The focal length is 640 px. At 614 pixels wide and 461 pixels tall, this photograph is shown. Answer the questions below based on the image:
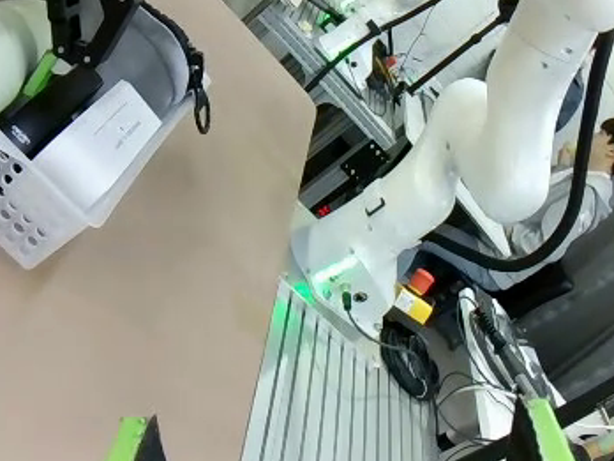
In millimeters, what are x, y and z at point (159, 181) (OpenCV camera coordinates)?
(-137, -47, 581)

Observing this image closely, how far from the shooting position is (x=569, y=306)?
286.9 centimetres

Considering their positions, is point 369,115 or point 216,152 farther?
point 369,115

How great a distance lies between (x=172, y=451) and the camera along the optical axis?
406mm

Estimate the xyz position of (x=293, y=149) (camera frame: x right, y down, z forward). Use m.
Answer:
(-0.019, -0.116, 0.901)

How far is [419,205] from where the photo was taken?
899mm

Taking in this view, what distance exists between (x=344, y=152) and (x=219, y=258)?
4.502 feet

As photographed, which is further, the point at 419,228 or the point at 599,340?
the point at 599,340

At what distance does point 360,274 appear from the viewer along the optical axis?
38.08 inches

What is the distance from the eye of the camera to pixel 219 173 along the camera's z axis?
26.93 inches

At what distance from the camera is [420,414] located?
108.0 cm

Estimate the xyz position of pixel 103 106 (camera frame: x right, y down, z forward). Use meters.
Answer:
(-0.136, -0.083, 0.406)

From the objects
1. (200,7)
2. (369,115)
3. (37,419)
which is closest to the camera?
(37,419)

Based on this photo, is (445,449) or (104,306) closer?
(104,306)

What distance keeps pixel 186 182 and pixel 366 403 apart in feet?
1.638

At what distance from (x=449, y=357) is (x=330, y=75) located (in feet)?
2.620

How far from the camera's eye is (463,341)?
1.230 m

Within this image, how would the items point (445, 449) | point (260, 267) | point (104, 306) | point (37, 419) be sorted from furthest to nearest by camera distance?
1. point (445, 449)
2. point (260, 267)
3. point (104, 306)
4. point (37, 419)

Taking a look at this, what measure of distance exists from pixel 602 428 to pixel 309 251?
3.128 feet

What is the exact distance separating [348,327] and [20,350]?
0.691m

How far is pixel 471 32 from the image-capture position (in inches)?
100.65

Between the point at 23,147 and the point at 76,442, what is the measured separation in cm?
18.2

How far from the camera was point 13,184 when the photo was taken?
13.93 inches
